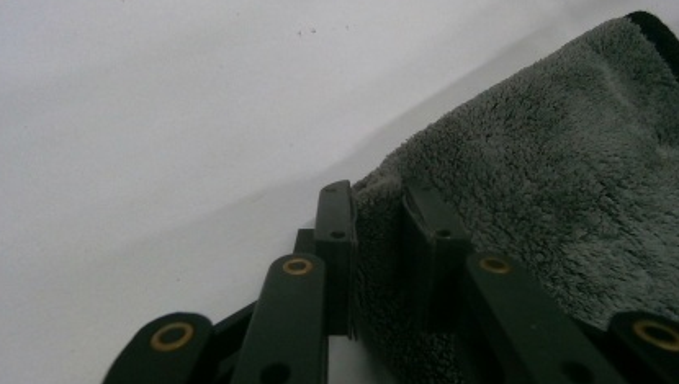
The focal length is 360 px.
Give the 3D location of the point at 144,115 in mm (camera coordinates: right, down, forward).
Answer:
(-64, -25, 116)

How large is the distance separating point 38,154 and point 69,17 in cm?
5.4

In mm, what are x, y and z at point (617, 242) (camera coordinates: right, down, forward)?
(75, 14, 95)

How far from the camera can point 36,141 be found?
0.106 meters

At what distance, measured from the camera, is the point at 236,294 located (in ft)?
0.332

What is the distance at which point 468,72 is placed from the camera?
6.06 inches

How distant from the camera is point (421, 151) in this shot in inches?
3.78

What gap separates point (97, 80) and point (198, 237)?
0.213 feet

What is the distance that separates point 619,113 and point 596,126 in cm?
1.4

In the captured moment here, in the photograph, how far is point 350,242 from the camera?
7.2 centimetres

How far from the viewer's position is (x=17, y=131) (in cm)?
10.6

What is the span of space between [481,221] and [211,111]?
0.093 metres

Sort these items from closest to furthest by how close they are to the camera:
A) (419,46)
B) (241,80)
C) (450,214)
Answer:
(450,214) < (241,80) < (419,46)

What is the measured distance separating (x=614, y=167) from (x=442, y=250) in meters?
0.071

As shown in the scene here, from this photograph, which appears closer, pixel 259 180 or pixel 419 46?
pixel 259 180

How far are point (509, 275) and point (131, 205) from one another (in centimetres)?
10.1

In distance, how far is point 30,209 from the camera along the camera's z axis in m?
0.098

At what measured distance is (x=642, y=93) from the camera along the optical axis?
117mm

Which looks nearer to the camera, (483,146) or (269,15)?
(483,146)

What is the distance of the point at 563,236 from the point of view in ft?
0.305

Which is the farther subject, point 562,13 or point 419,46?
point 562,13

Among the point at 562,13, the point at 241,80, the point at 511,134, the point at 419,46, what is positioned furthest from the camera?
the point at 562,13

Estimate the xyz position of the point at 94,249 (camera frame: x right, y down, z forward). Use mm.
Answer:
(-68, 16, 98)
